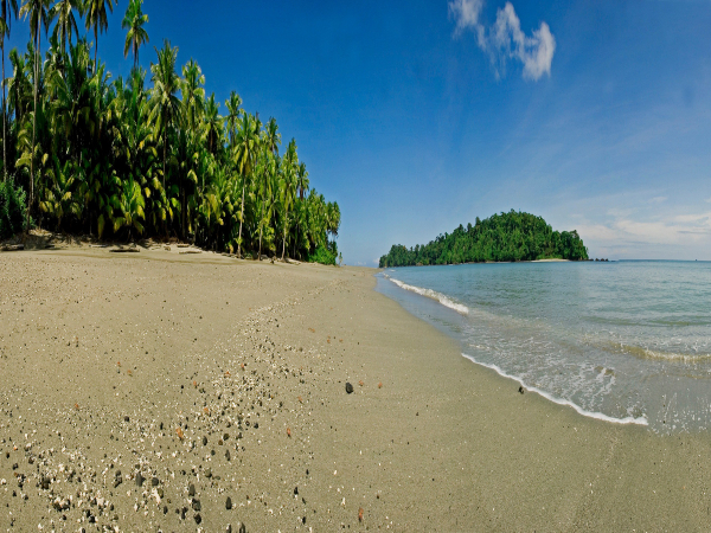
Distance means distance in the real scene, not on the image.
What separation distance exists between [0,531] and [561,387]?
661cm

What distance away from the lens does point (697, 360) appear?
265 inches

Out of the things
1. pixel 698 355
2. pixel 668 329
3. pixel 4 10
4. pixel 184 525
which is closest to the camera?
pixel 184 525

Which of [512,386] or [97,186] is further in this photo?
[97,186]

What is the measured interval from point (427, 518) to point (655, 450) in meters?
2.90

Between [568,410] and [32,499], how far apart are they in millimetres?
5847

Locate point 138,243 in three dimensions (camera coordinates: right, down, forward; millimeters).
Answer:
(-15514, -1649, 22500)

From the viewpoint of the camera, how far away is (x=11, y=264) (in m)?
8.13

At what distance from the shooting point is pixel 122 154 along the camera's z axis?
2170 centimetres

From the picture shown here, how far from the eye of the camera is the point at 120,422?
3273 mm

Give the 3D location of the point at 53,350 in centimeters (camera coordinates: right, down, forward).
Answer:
(-413, 114, 432)

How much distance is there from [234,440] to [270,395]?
2.83 feet

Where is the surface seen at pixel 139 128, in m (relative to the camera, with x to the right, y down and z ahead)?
(-15.52, -9.90, 22.62)

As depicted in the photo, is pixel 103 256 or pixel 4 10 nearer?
pixel 103 256

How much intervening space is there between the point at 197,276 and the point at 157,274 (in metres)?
1.15

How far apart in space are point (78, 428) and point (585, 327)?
1207 cm

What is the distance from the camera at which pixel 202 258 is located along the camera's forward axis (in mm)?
19172

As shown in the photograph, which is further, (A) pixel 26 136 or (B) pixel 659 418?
(A) pixel 26 136

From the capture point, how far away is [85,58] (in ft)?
65.4

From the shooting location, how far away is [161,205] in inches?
929

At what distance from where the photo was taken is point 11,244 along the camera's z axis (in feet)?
54.9

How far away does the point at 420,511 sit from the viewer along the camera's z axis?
2725 mm

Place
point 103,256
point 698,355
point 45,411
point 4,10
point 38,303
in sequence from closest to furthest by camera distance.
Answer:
1. point 45,411
2. point 38,303
3. point 698,355
4. point 103,256
5. point 4,10
